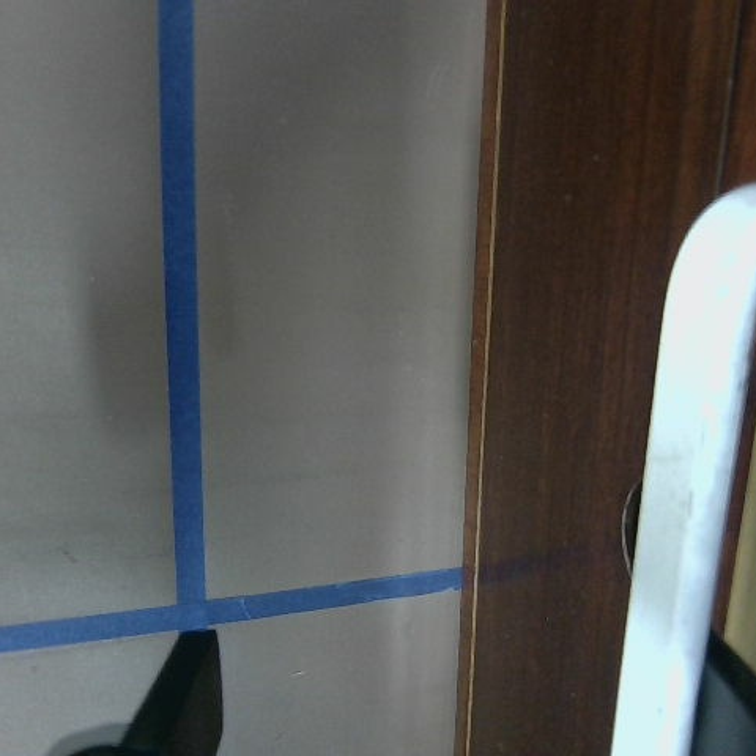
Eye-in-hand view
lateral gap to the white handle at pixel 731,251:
right by 41mm
